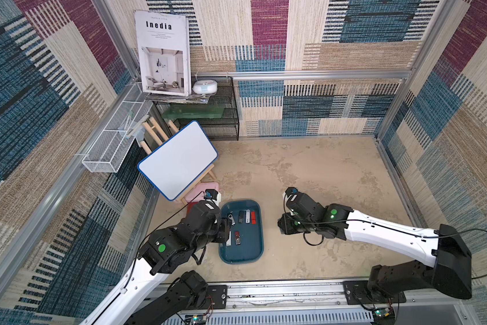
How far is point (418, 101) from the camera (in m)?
0.948
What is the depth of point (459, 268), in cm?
41.4
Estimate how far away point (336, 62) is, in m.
0.943
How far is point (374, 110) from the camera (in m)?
1.147
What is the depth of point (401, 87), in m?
1.027
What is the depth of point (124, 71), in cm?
88.5
